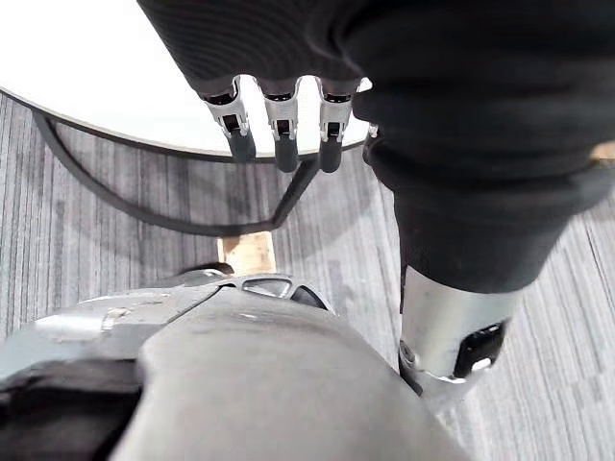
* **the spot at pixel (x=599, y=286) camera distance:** 0.872 m
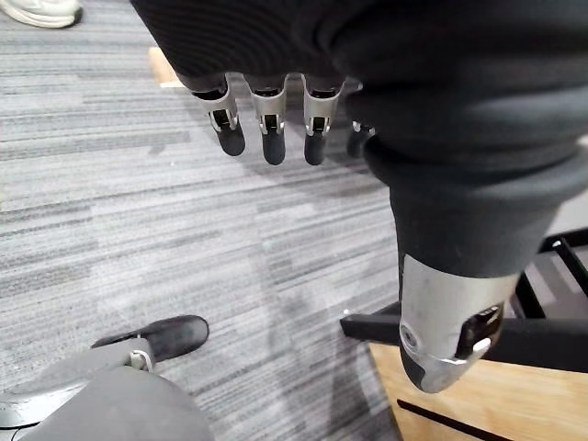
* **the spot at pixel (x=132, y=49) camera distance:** 0.672 m
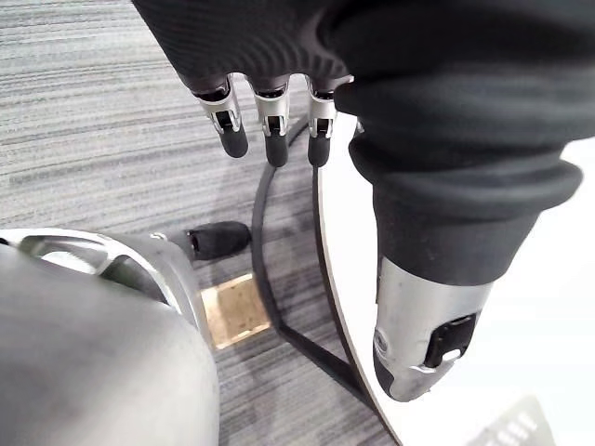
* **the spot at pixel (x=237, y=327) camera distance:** 0.555 m
